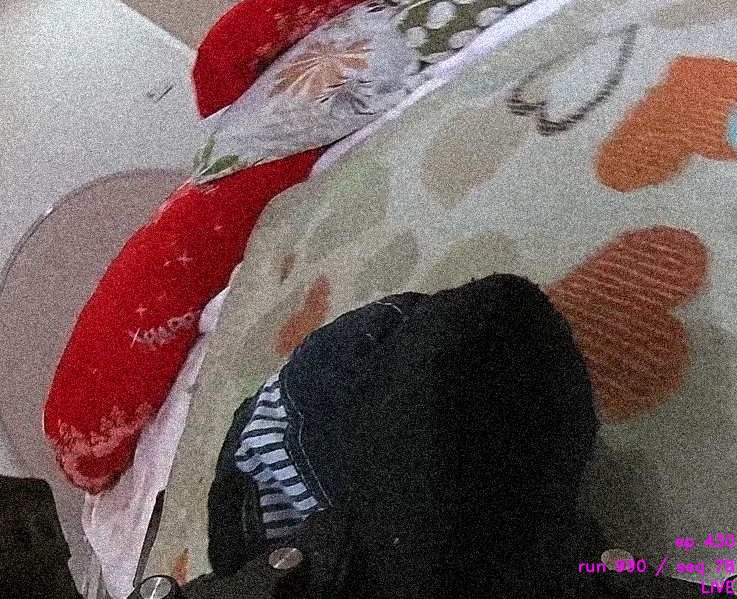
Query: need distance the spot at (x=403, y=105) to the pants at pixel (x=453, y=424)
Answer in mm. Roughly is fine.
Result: 583
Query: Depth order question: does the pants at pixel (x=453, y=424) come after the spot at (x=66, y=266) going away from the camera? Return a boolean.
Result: False
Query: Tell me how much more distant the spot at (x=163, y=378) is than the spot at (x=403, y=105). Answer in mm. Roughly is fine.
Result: 243
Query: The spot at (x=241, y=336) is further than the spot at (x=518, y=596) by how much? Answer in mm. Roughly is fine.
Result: 491
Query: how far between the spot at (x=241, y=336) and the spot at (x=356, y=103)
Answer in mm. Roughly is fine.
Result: 366
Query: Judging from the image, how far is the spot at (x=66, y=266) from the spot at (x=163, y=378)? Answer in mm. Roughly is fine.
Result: 1088
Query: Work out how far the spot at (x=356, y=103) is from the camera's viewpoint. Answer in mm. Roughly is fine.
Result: 616
